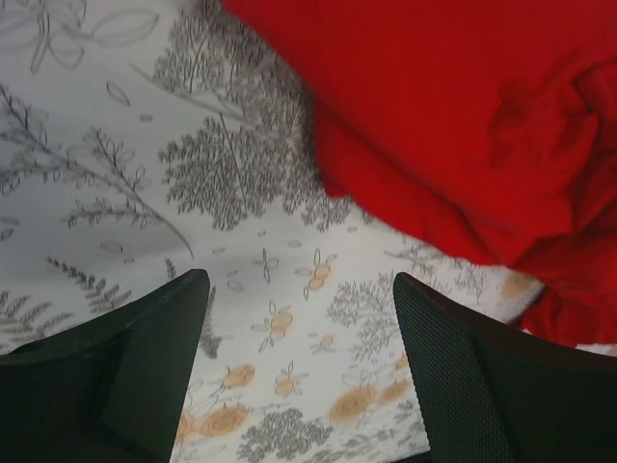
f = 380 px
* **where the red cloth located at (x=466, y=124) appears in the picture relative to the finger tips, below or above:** above
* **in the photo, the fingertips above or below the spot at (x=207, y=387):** above
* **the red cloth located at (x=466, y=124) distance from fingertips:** 4.0in
